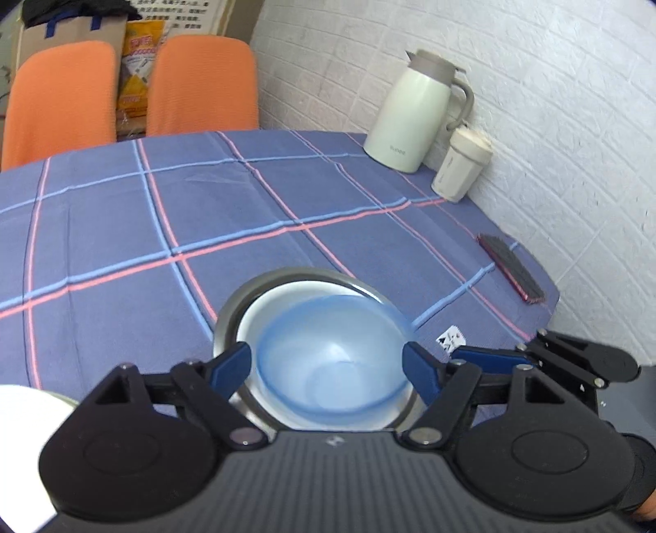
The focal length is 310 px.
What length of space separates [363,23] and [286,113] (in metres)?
0.445

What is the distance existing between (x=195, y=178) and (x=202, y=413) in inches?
14.00

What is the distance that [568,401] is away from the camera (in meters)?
0.061

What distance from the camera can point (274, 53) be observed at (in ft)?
3.116

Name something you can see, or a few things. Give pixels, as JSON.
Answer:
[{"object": "blue bowl", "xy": [331, 361]}]

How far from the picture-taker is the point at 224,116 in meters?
0.819

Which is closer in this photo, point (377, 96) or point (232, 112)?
point (377, 96)

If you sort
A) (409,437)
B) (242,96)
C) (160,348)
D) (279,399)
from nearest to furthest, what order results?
1. (409,437)
2. (279,399)
3. (160,348)
4. (242,96)

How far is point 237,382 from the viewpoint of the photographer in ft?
0.369

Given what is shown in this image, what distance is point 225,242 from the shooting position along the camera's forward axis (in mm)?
289

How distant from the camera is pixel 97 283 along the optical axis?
0.199 metres

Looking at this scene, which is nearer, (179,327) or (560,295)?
(179,327)

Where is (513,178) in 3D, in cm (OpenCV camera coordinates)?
(35.9, -19.4, 53.1)

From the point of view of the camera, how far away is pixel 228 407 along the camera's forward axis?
0.229ft

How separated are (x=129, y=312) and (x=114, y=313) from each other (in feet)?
0.043

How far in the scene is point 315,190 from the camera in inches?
16.62

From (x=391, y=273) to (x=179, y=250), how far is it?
0.226 metres

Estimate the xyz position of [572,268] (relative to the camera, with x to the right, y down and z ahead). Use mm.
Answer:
(468, -9, 481)
